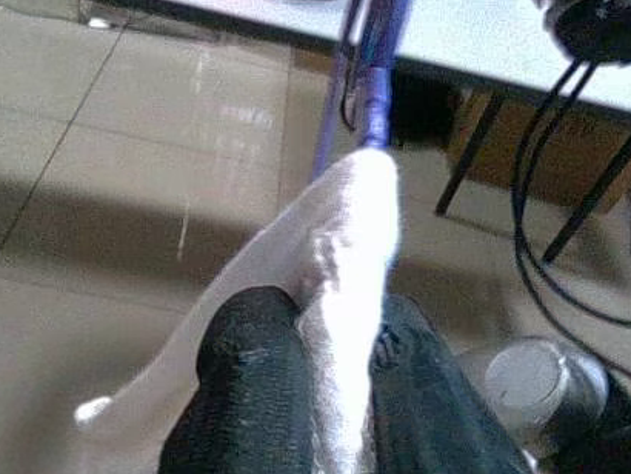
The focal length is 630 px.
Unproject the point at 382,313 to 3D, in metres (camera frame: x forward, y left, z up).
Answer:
(0.079, -0.008, -0.010)

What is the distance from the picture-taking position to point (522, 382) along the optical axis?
0.389m

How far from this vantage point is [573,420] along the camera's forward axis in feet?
1.245

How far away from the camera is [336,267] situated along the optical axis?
8.0cm

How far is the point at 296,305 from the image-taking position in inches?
3.12

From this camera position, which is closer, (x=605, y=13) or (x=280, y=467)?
(x=280, y=467)

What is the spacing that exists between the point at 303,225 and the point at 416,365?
0.028 metres

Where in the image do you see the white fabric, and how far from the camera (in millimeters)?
(348, 285), 78 millimeters

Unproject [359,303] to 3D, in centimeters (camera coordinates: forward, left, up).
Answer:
(7.7, -0.5, -0.8)

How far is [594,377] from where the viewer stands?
39.0 cm

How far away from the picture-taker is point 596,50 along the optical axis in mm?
340

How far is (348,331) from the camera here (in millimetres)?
74

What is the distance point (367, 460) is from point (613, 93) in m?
0.742

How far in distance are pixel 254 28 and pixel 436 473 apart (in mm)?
608

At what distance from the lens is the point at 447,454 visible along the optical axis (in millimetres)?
60
